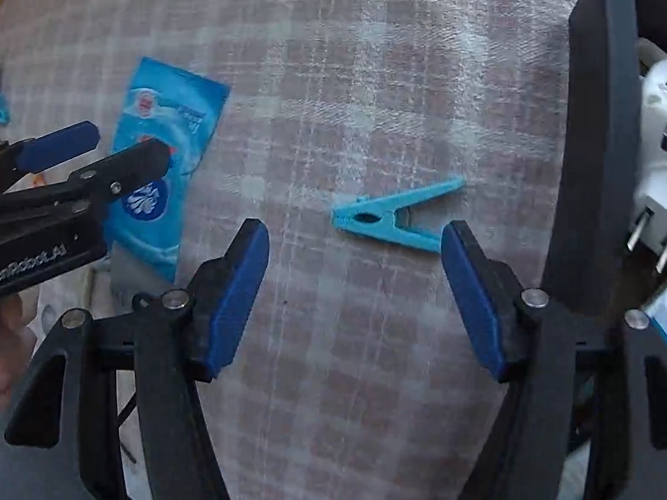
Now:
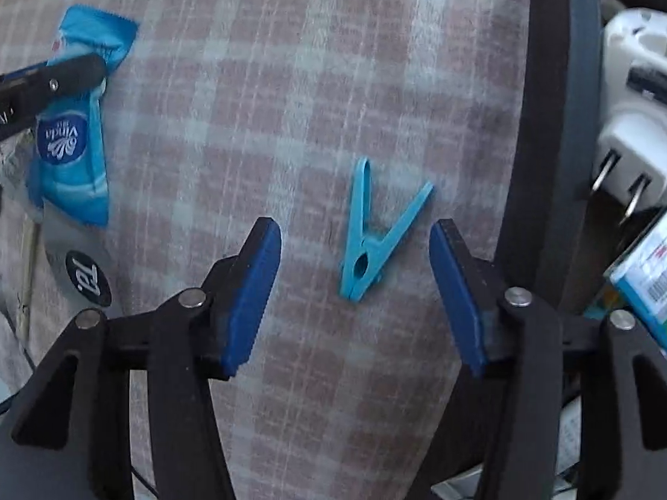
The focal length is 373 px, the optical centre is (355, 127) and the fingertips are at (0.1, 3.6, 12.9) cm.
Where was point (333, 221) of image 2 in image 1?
[389, 269]
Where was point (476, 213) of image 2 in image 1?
[521, 257]
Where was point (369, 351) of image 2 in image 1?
[422, 381]
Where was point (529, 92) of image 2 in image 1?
[570, 142]
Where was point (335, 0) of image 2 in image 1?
[381, 56]
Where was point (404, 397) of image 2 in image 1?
[452, 423]
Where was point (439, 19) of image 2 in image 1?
[483, 73]
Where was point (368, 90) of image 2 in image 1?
[418, 146]
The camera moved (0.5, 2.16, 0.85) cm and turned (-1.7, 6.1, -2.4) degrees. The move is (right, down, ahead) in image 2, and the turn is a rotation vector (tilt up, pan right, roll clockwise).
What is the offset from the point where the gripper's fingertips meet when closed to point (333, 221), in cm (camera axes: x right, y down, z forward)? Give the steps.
Same point in image 1: (389, 269)
Lens distortion: too large to triangulate
Estimated depth: about 16.0 cm
Right of the camera = (x - centre x) * depth / focal length = (333 - 355) * 16.0 / 373 = -0.9 cm
Down from the camera = (y - centre y) * depth / focal length = (221 - 127) * 16.0 / 373 = 4.0 cm
From the fingertips = (right, down, depth) - fingertips = (-0.9, 4.0, 16.0) - (0.1, 3.6, 12.9) = (-1.0, 0.4, 3.1) cm
If I closed now, would that point be between the fingertips? no
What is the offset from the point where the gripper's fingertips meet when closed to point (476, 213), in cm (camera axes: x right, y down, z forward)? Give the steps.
Same point in image 1: (521, 257)
Lens distortion: too large to triangulate
Estimated depth: about 15.1 cm
Right of the camera: about 5.2 cm
Down from the camera: about 3.7 cm
From the fingertips = (right, down, depth) - fingertips = (5.2, 3.7, 15.1) - (0.1, 3.6, 12.9) = (5.1, 0.1, 2.2) cm
If I closed now, would that point be between the fingertips? no
